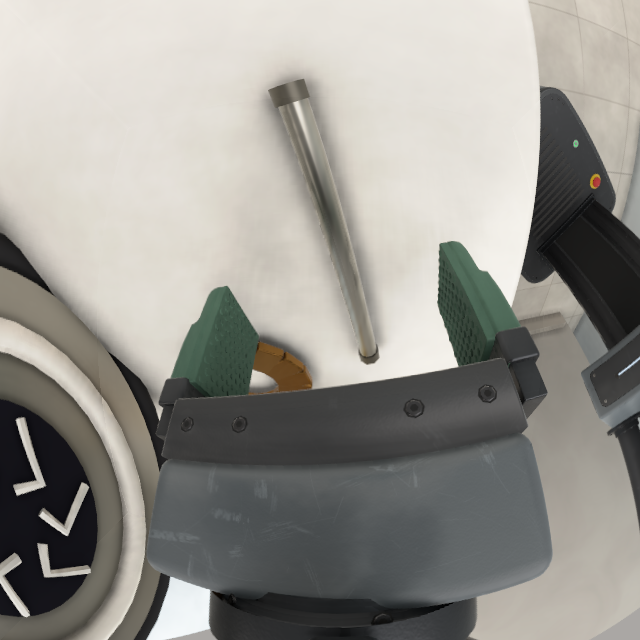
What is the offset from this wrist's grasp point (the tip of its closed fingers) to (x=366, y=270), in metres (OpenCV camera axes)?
(0.018, -0.016, 0.026)

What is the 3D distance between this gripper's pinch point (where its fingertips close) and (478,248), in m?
0.088

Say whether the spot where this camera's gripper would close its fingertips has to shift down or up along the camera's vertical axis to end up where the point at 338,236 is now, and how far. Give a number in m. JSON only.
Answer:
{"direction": "up", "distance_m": 0.027}

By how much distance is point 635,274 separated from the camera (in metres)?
0.363

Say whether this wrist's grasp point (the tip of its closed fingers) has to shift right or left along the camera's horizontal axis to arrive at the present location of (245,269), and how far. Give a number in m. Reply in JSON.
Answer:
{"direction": "left", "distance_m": 0.050}

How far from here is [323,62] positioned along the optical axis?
79 millimetres

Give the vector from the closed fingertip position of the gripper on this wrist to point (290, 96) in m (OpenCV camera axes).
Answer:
(-0.019, -0.069, -0.051)

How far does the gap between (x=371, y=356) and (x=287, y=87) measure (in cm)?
16.6

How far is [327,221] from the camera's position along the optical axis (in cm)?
12.1

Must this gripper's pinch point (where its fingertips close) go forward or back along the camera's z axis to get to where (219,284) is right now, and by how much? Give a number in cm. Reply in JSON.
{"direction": "forward", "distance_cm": 3.4}

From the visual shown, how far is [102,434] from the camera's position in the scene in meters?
0.183

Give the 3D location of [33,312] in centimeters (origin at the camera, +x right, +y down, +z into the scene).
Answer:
(-22.5, -0.6, 14.2)

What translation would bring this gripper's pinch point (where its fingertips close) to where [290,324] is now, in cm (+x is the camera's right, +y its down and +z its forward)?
(-2.8, 1.5, 6.0)

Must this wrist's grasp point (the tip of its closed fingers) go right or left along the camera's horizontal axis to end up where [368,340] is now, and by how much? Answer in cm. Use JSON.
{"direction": "right", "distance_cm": 2.3}

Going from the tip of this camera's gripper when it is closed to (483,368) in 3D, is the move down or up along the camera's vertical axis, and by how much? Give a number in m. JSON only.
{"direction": "down", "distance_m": 0.024}

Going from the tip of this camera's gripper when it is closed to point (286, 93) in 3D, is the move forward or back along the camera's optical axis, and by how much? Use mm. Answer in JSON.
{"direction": "back", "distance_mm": 52}

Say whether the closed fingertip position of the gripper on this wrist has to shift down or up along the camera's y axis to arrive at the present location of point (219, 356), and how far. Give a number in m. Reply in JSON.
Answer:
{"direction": "down", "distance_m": 0.027}

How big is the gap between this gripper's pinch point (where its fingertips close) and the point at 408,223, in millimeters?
52
